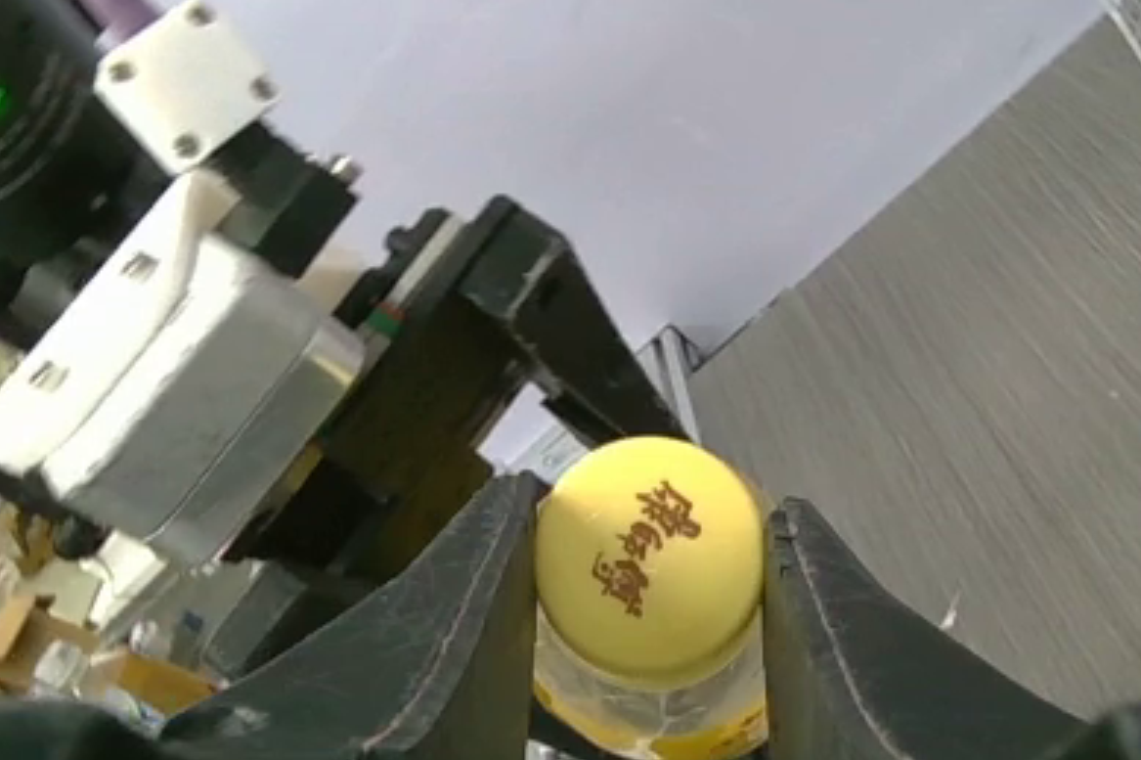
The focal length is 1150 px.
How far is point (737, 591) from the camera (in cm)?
10.4
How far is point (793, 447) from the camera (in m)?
0.666
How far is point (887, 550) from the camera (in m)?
0.562
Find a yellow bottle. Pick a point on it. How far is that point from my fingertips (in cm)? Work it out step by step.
Where the fingertips would meet: pixel (651, 510), depth: about 14.9 cm
Yellow bottle: pixel (652, 541), depth: about 13.6 cm
Forward = object depth - fingertip depth = 13.6 - 14.9 = -1.3 cm
Right of the fingertips: about 0.0 cm
Down from the fingertips: about 0.2 cm
Straight-line distance = sqrt(forward^2 + right^2 + down^2) = sqrt((-1.3)^2 + 0.0^2 + 0.2^2) = 1.3 cm
